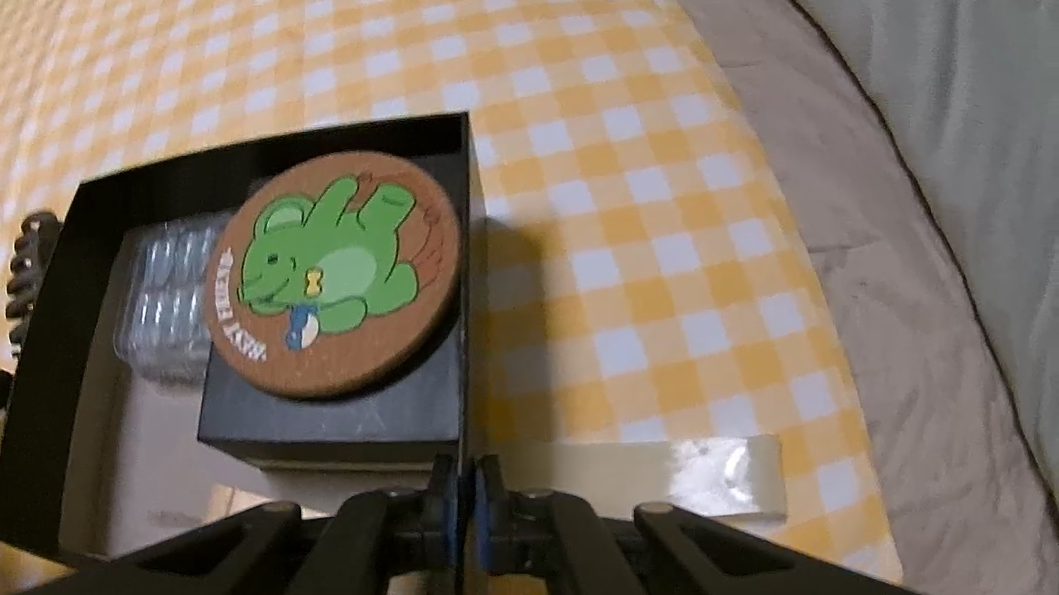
Any idea how wide the cork coaster is? (in cm) 10 centimetres
What distance separates the black box near (x=418, y=402) from the camera? (in cm) 17 centimetres
